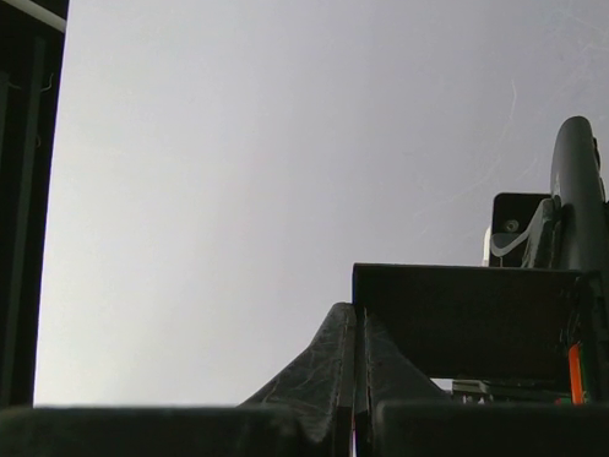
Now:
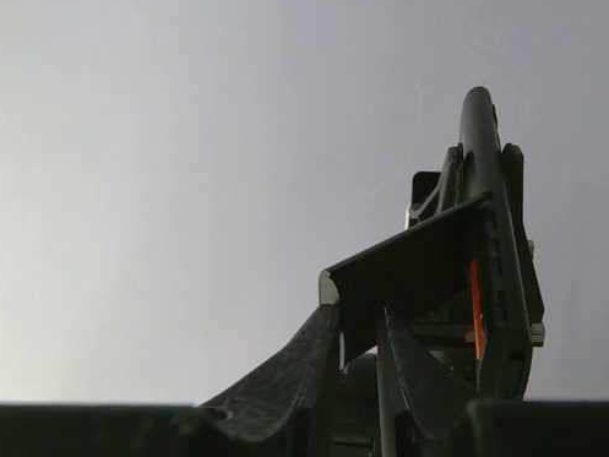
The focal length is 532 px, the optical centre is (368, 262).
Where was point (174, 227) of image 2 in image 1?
[251, 217]
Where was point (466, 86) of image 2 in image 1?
[565, 87]
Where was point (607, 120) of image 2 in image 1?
out of view
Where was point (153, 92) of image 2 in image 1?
[239, 80]
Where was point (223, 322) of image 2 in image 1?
[293, 317]
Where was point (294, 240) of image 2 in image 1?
[370, 240]
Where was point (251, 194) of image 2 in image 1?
[330, 189]
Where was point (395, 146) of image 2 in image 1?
[483, 148]
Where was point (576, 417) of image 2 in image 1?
on the gripper
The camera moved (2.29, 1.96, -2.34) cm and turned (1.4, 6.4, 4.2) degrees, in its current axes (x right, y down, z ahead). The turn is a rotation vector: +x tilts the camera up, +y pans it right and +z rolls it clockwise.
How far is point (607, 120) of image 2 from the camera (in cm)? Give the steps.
In image 1: out of view, so can't triangulate
Depth ≈ 67.0 cm
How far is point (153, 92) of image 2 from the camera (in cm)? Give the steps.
In image 1: (239, 80)
Lens distortion: small
Corrected for the turn = (239, 80) rotated by (-1.4, -6.4, -4.2) degrees = (162, 101)
Disparity in x = 162 - 153 = 9 px, too small to triangulate
Depth ≈ 71.1 cm
